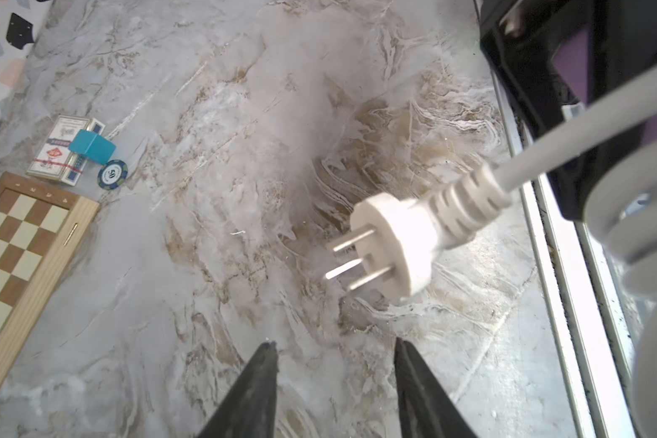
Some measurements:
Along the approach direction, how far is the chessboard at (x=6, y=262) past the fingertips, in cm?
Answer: Approximately 18.1 cm.
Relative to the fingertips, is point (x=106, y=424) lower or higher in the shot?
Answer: Lower.
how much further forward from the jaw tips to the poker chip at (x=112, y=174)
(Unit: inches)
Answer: Approximately 10.8 in.
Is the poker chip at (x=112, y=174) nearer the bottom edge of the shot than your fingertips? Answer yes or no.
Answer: No.
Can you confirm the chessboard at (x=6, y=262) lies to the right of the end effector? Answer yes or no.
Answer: No.
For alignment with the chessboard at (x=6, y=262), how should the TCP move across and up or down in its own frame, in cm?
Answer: Left 36.1 cm, then down 10.9 cm.
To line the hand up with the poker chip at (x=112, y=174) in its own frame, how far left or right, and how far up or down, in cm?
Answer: Left 29.1 cm, then down 5.3 cm.
